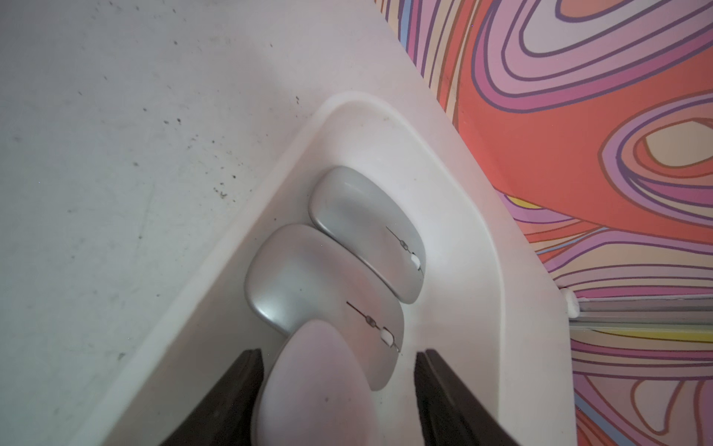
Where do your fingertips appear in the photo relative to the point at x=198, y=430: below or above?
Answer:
above
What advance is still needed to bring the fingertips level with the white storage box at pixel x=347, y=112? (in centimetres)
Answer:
8.7
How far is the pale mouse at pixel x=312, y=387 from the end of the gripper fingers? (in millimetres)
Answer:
17
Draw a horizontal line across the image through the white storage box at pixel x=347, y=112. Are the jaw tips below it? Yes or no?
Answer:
yes
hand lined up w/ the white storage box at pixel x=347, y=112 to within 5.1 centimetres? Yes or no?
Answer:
no
